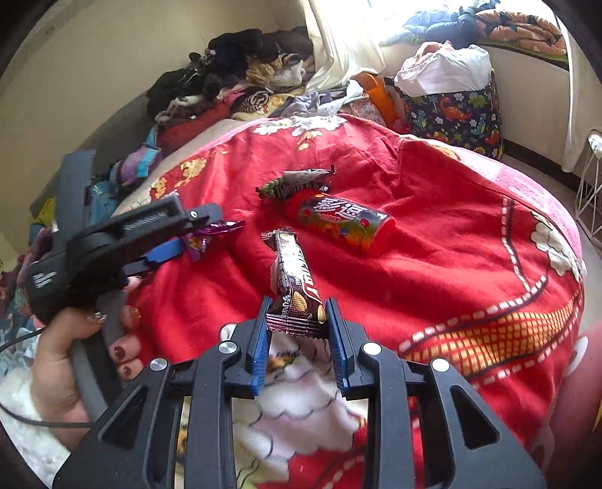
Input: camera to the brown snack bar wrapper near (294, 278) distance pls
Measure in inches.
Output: The depth is 4.8 in.
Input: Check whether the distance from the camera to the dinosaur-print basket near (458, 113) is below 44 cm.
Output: no
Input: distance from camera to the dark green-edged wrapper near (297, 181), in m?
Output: Its depth is about 0.201 m.
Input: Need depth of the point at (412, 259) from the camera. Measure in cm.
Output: That's 14.3 cm.
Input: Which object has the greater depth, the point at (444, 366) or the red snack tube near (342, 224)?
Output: The red snack tube near (342, 224) is further away.
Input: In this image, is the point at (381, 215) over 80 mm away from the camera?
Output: yes
